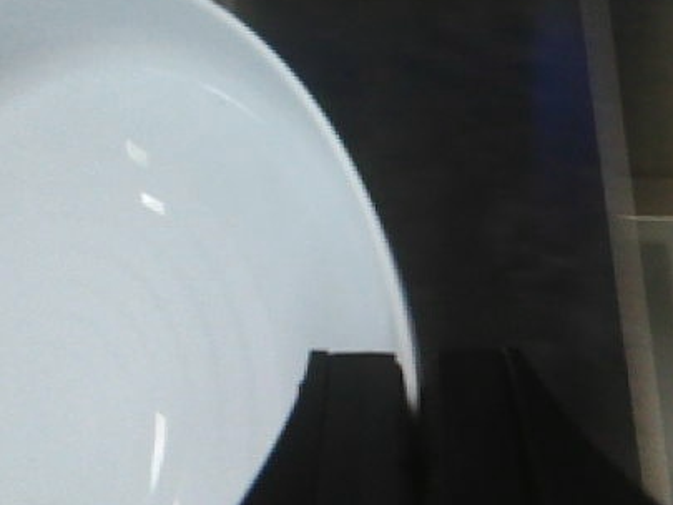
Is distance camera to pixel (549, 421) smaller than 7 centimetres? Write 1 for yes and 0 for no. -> 0
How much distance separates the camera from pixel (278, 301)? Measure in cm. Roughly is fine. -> I'd estimate 16 centimetres.
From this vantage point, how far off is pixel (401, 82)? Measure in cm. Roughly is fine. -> About 33 centimetres from the camera.
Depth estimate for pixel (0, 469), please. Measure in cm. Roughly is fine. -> That's 18 centimetres.
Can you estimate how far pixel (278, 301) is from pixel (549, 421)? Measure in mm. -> They're about 71 millimetres apart.
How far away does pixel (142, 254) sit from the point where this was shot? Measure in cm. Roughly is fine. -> Maybe 17 centimetres.
